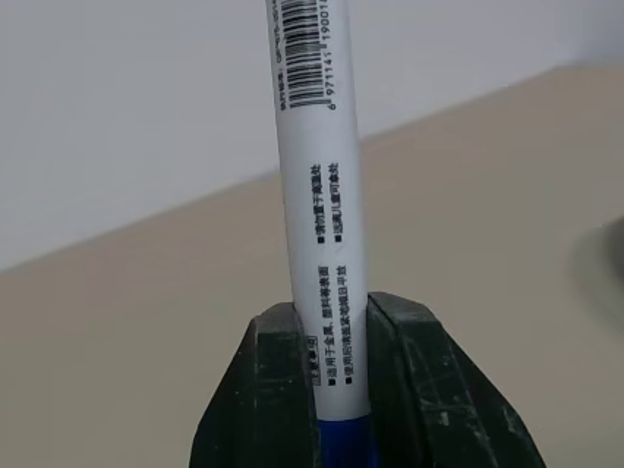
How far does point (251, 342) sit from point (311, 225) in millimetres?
20

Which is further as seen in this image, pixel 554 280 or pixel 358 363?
pixel 554 280

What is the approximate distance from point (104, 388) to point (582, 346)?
27.4cm

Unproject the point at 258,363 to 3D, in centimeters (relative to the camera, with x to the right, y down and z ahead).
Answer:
(-0.7, 1.6, 7.3)

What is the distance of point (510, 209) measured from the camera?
46.4 centimetres

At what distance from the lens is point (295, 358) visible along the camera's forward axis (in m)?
0.073

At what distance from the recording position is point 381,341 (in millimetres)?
81

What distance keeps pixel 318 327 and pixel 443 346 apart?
0.066ft

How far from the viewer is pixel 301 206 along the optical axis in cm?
8.7

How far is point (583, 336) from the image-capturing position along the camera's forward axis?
316 mm

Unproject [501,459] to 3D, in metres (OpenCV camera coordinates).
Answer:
(0.020, 0.024, 0.062)

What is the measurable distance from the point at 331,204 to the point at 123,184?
1.787 feet

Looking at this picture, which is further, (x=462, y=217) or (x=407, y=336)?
(x=462, y=217)

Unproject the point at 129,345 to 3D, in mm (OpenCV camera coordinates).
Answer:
(-124, 76, 384)

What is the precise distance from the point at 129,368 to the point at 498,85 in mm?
633

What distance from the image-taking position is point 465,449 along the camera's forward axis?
0.204 ft

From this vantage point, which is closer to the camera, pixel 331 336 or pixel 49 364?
pixel 331 336

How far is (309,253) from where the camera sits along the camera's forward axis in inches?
3.42

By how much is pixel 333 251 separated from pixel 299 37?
32 millimetres

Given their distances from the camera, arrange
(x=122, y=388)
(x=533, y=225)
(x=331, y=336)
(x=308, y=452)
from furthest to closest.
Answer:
(x=533, y=225) → (x=122, y=388) → (x=331, y=336) → (x=308, y=452)

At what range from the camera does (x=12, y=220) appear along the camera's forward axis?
55.3cm

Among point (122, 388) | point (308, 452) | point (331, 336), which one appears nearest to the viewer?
point (308, 452)

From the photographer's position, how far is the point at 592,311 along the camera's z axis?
1.091ft
